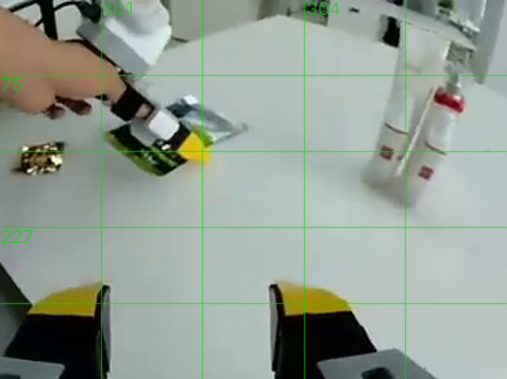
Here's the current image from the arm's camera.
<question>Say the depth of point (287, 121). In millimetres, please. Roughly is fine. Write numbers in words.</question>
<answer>four hundred fifty-seven millimetres</answer>
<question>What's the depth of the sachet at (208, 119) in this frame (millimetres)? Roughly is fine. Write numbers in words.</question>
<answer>four hundred twenty-eight millimetres</answer>
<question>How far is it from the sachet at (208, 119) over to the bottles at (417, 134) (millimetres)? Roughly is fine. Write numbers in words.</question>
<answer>two hundred seventy-five millimetres</answer>
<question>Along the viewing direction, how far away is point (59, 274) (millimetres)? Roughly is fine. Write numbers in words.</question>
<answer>two hundred nineteen millimetres</answer>
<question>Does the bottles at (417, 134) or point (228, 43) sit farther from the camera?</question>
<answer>point (228, 43)</answer>
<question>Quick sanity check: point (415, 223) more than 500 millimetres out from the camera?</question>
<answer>no</answer>
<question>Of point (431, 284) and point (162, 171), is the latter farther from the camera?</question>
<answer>yes</answer>
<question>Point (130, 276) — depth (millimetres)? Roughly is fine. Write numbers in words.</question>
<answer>two hundred thirty-six millimetres</answer>
